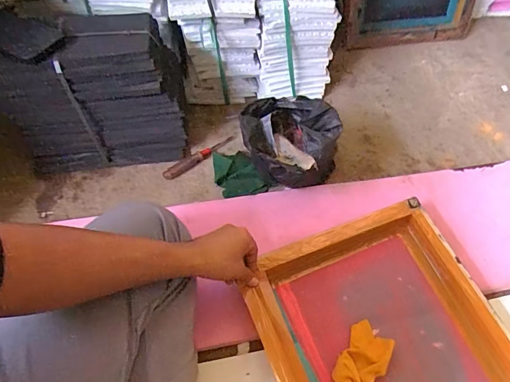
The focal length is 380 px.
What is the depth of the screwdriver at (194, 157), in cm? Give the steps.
Opposite edges: (164, 177), (234, 137)
Actual size across the line of sight ≈ 17.1 cm
Apparent size = √((234 - 164)² + (177 - 137)²) = 81 px
Distance from the camera = focal length × actual size / apparent size = 380 × 17.1 / 81 = 80.2 cm
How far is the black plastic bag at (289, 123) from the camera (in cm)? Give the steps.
Opposite edges: (240, 131), (342, 131)
Actual size across the line of sight ≈ 19.6 cm
Apparent size = 342 - 240 = 102 px
Distance from the camera = focal length × actual size / apparent size = 380 × 19.6 / 102 = 73.0 cm
